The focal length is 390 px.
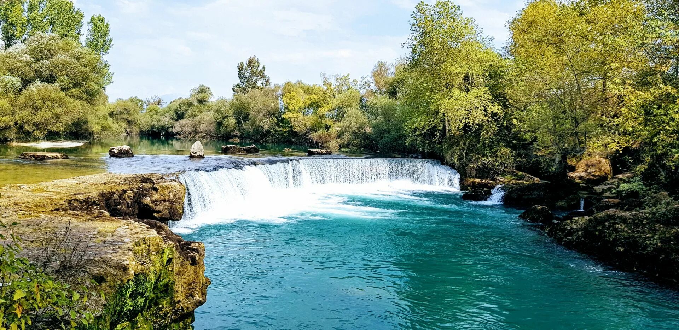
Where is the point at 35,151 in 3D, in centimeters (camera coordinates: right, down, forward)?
(-1813, -83, 2348)

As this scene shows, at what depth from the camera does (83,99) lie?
34094 millimetres

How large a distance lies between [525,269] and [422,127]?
18067mm

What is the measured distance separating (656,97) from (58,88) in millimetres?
36778

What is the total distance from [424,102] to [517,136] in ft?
19.5

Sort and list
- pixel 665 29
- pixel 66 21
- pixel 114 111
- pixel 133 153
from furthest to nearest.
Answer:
pixel 114 111 > pixel 66 21 > pixel 133 153 > pixel 665 29

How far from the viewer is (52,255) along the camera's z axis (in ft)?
13.5

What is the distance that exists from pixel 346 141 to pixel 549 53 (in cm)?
2528

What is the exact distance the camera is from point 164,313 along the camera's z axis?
4629 mm

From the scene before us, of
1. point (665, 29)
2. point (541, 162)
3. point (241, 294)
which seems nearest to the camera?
point (241, 294)

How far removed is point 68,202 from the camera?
23.5 ft

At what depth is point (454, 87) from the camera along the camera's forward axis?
23.6 m

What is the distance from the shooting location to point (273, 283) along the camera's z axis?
8031 millimetres

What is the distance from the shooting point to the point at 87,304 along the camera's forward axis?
12.2ft

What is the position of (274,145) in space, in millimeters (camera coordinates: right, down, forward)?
(-7749, -2314, 47219)

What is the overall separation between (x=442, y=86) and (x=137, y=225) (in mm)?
21555

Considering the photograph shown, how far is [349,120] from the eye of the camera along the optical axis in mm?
40781

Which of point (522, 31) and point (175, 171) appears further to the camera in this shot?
point (522, 31)

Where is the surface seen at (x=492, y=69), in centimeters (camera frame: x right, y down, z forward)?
(953, -592, 2444)

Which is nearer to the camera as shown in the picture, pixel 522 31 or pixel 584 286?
pixel 584 286

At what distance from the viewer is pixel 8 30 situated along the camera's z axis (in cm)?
3906

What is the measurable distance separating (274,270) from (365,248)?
2.93m

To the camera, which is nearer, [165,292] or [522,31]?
[165,292]
